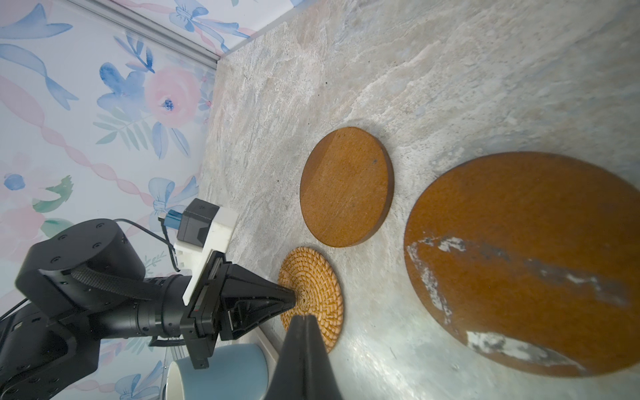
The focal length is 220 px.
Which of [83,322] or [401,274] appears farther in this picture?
[83,322]

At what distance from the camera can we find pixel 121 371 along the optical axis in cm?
65.3

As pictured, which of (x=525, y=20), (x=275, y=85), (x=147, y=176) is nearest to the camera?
(x=525, y=20)

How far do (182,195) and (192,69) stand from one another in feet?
1.07

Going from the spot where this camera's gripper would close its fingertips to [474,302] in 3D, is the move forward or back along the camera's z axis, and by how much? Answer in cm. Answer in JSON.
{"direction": "forward", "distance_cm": 3.7}

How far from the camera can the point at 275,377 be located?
0.06 m

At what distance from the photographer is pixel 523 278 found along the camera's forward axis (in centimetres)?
11.7

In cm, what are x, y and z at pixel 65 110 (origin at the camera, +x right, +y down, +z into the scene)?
(-50.3, -17.9, 47.6)

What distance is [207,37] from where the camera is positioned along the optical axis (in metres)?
0.52

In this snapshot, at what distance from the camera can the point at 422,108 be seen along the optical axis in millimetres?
174

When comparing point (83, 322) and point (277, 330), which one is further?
point (277, 330)

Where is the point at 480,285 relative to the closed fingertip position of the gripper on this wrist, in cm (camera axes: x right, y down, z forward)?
(10.4, -0.4, 3.6)

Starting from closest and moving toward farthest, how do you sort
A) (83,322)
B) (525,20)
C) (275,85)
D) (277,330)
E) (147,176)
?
1. (525,20)
2. (83,322)
3. (277,330)
4. (275,85)
5. (147,176)

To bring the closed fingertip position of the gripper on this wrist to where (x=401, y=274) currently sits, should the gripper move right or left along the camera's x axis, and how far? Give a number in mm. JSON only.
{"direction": "right", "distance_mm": 78}

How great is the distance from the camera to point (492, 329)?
125mm

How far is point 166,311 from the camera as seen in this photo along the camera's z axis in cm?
22.8

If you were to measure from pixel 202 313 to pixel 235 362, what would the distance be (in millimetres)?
119

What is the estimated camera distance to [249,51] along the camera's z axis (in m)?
0.42

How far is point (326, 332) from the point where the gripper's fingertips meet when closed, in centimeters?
14.6

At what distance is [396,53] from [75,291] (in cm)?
32.7

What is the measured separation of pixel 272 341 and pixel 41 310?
0.750ft

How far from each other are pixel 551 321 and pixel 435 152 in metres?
0.11

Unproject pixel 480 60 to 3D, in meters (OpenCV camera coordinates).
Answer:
(0.118, -0.087, 0.149)

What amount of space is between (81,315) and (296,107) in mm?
301

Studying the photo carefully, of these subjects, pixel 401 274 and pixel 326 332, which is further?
pixel 326 332

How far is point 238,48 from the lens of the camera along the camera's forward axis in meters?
0.48

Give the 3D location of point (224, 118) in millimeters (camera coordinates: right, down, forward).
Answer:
(-171, -168, 494)
